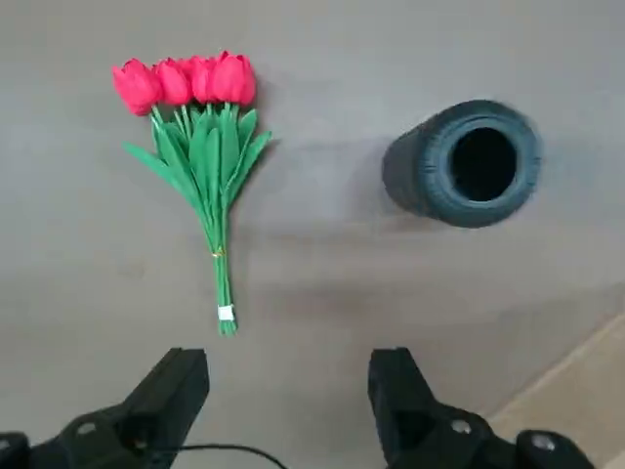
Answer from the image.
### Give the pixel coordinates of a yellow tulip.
Not found

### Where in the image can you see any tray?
Tray not found

### How far does the camera sit from the point at [604, 250]? Roughly is fine. Spell it out.
Four hundred seventy millimetres

